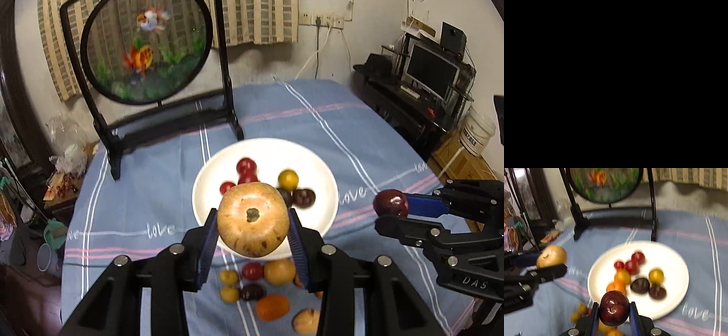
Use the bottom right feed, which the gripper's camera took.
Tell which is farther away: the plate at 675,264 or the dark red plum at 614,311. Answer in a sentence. Of the plate at 675,264 and the dark red plum at 614,311, the one with the larger depth is the plate.
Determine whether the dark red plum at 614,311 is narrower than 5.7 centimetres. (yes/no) Yes
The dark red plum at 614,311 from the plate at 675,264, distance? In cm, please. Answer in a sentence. The plate at 675,264 lies at a distance from the dark red plum at 614,311 of about 29.0 centimetres.
